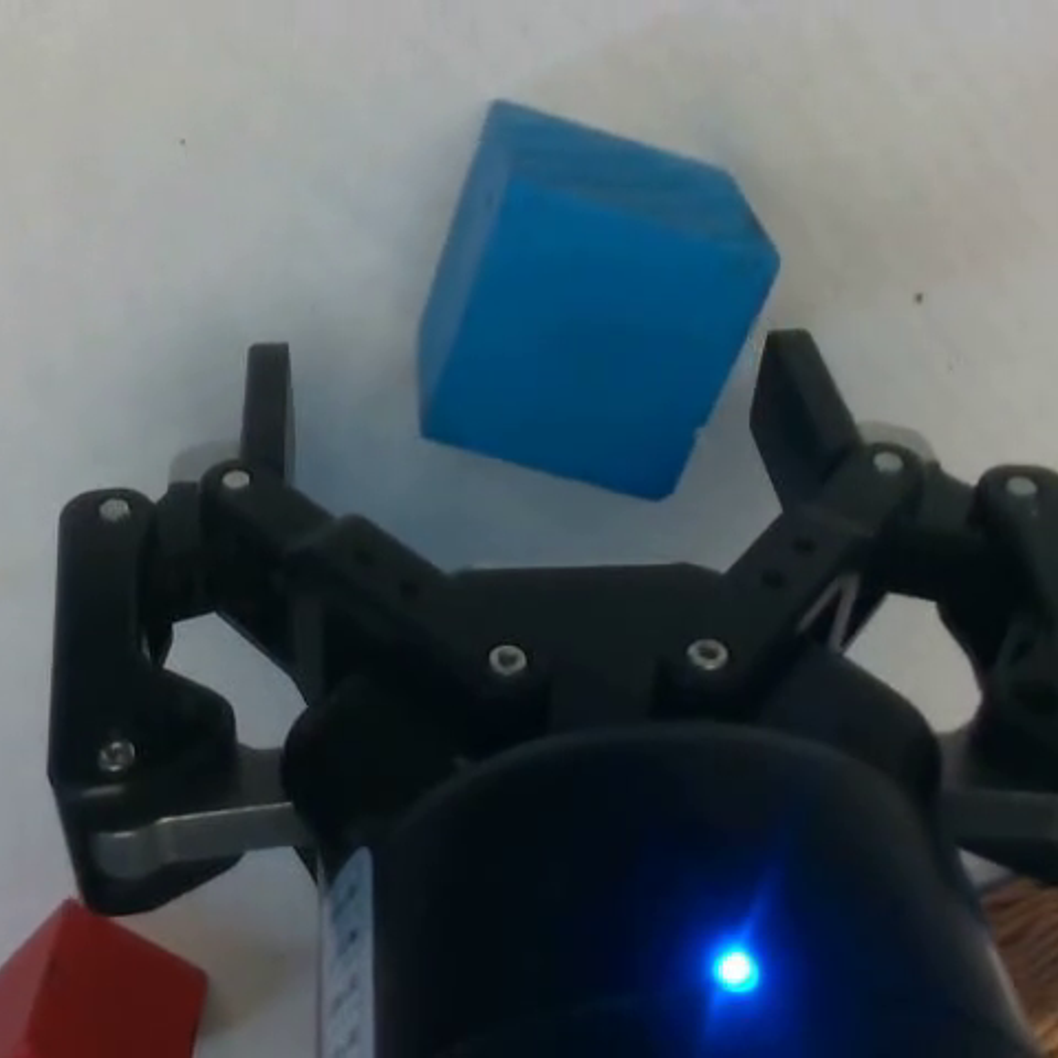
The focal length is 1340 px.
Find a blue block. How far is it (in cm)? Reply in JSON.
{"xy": [609, 265], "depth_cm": 21.5}
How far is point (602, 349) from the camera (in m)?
0.224
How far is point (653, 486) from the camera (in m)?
0.241
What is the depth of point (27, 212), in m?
0.269
